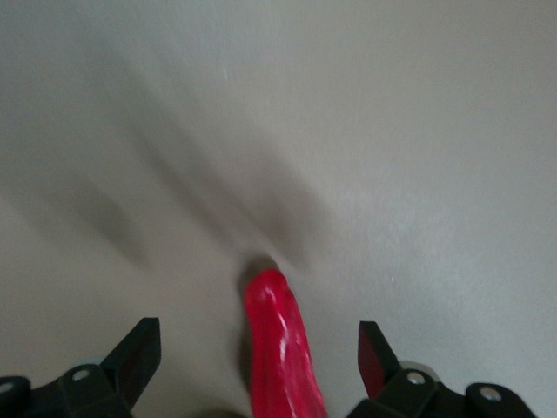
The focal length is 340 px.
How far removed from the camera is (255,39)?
16.5 centimetres

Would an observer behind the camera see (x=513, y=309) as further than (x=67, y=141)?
Yes

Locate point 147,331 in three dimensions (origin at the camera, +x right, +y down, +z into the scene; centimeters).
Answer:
(-5.5, 4.9, 13.8)

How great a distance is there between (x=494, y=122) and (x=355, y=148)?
2.93 inches

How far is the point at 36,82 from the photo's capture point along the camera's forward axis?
6.59 inches

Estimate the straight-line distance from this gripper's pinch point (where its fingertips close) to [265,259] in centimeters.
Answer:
4.6

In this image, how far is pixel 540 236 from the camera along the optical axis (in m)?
0.192

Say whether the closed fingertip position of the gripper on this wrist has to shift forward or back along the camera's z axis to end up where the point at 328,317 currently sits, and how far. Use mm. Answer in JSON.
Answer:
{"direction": "forward", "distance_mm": 39}

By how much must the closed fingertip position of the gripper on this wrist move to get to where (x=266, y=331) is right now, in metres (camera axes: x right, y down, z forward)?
(0.003, 0.000, 0.013)

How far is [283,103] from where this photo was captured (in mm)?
172

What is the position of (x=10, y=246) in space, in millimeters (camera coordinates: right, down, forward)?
(-153, 19, 188)

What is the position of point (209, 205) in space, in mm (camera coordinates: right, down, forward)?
(-39, -4, 185)

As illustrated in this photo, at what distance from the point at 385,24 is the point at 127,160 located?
148 mm

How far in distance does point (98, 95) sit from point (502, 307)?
0.257 m

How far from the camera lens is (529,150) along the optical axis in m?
0.180

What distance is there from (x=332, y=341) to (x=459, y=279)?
3.31 inches

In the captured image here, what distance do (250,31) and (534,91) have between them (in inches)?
5.85

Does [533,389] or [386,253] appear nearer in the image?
[386,253]

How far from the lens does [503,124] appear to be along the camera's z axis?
0.176 metres

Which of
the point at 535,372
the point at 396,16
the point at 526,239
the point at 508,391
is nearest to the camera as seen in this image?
the point at 508,391

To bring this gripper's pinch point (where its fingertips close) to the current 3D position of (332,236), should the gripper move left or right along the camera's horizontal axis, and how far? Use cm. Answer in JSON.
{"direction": "right", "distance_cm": 3.9}

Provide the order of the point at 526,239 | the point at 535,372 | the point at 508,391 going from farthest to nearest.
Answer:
the point at 535,372 > the point at 526,239 > the point at 508,391

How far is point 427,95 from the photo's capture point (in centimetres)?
17.2

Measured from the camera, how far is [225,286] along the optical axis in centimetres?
19.7

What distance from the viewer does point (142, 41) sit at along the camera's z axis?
0.164 metres

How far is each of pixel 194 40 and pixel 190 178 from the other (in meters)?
0.069
